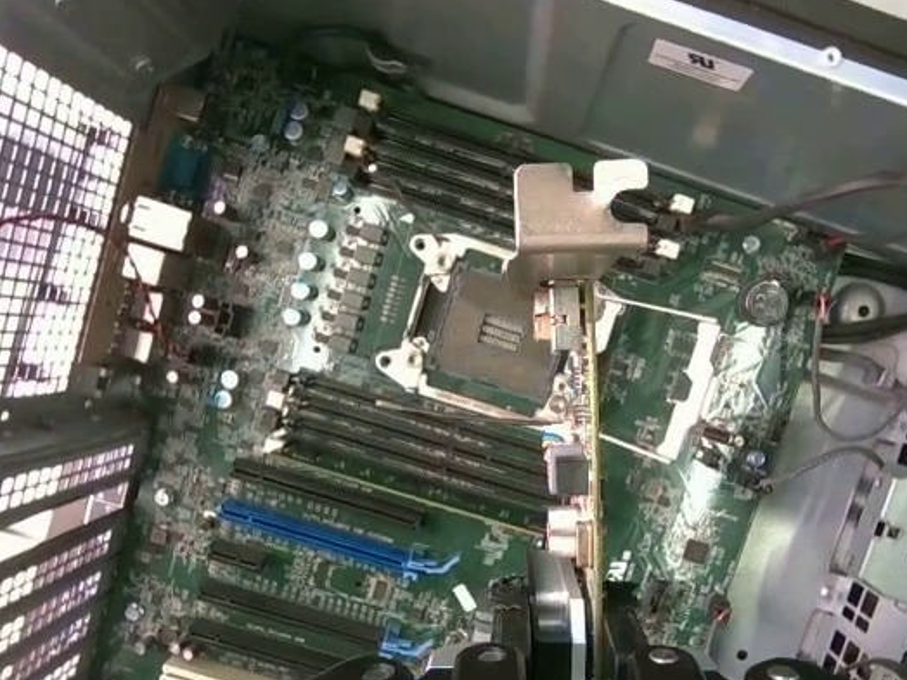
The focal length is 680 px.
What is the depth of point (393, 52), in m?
0.28
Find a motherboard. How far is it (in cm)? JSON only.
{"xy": [366, 454], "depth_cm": 31.7}
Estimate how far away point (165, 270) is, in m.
0.29
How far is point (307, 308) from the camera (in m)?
0.31
